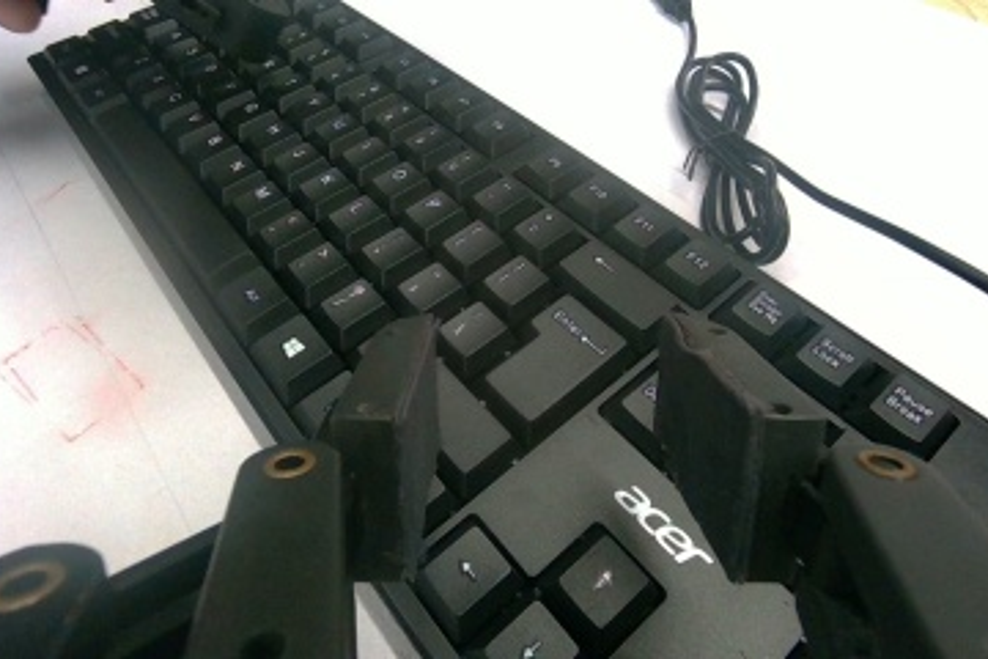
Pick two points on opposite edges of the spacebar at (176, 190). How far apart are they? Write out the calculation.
Real size ≈ 1.6 cm
Edges: (152, 209), (191, 179)
Apparent size = sqrt((191 - 152)^2 + (209 - 179)^2) = 49 px
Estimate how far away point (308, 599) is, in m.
0.051
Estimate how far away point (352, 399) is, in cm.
7.7
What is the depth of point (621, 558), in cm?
11.9
